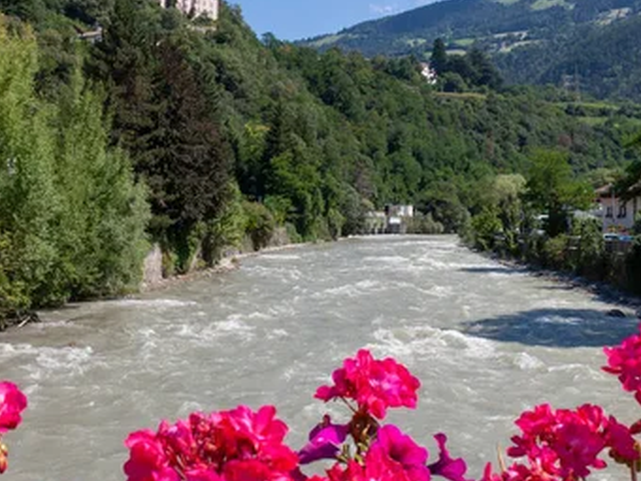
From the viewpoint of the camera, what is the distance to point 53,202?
22139 mm

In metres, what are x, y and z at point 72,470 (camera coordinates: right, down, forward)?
(-3.34, 3.09, 10.74)

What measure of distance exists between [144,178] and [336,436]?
110ft

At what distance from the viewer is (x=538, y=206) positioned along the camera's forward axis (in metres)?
63.2

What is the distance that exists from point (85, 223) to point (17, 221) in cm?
539

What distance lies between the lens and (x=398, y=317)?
2591cm

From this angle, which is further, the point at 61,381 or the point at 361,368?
the point at 61,381

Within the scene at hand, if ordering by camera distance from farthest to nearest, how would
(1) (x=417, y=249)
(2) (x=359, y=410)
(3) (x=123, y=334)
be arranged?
(1) (x=417, y=249)
(3) (x=123, y=334)
(2) (x=359, y=410)

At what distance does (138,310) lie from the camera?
2691 cm

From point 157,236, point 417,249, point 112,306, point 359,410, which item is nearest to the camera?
point 359,410

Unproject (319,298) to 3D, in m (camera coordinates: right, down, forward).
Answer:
(-0.03, 2.30, 31.20)

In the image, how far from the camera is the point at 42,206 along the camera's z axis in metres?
21.5

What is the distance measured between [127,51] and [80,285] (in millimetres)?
14635

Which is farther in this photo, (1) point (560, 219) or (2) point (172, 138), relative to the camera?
(1) point (560, 219)

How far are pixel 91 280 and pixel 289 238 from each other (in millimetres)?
50731

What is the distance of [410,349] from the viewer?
1990 cm

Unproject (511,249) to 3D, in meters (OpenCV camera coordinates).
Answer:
(14.41, 0.68, 58.78)

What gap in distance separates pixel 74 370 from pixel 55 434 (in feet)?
15.5

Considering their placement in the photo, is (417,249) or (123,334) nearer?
(123,334)

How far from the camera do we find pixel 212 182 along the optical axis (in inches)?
1581

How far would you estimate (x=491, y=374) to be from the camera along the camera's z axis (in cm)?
1700

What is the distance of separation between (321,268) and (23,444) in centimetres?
3634

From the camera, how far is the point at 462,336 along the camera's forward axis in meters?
22.0
